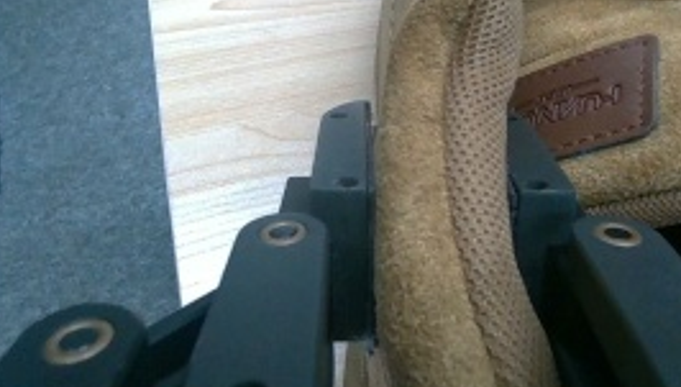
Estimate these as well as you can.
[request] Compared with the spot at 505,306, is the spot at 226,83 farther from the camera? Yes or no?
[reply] yes
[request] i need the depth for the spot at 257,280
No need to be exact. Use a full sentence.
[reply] Measured from the camera, the spot at 257,280 is 7 cm away.
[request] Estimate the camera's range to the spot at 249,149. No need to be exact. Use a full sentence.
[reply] The spot at 249,149 has a depth from the camera of 22 cm.
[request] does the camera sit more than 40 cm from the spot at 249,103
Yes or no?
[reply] no
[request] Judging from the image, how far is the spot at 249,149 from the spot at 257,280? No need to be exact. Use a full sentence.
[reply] The distance from the spot at 249,149 to the spot at 257,280 is 16 cm.
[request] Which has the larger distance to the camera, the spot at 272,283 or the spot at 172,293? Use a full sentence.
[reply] Of the spot at 272,283 and the spot at 172,293, the more distant from the viewpoint is the spot at 172,293.
